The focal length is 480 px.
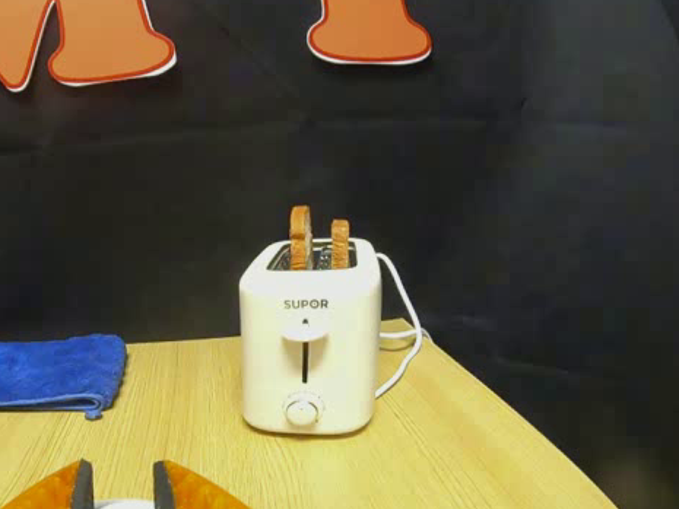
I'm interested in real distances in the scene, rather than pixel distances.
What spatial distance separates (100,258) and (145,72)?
26.3 centimetres

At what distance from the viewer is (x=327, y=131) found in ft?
1.711

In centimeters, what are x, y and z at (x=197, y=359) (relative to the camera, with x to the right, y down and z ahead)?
(-16.8, 14.8, 54.0)

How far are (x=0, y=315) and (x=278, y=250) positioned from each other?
38.9cm

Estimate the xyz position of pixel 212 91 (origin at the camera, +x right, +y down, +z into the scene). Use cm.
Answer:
(-12.7, -20.6, 47.5)

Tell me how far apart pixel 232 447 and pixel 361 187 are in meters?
0.351

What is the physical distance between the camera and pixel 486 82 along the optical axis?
53.8 centimetres

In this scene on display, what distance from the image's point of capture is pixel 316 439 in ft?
1.253

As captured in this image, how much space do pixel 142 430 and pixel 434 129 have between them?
493 millimetres

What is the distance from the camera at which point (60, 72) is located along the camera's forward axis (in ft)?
1.368

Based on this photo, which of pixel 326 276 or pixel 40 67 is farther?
pixel 40 67

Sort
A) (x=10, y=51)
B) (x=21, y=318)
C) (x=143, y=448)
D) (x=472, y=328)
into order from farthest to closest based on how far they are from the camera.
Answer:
(x=472, y=328), (x=21, y=318), (x=10, y=51), (x=143, y=448)

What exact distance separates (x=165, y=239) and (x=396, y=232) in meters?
0.285

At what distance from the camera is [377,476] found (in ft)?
1.080

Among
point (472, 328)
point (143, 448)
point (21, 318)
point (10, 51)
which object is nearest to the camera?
point (143, 448)

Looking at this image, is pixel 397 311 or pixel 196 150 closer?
pixel 196 150

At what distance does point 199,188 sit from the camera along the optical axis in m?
0.509

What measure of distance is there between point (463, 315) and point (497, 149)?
24.9 centimetres

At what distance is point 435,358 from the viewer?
0.535 m

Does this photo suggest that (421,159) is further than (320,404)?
Yes

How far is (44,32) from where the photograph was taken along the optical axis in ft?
1.295

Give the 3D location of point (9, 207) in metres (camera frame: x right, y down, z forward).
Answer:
(-0.389, -0.069, 0.450)

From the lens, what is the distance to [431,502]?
0.969 feet
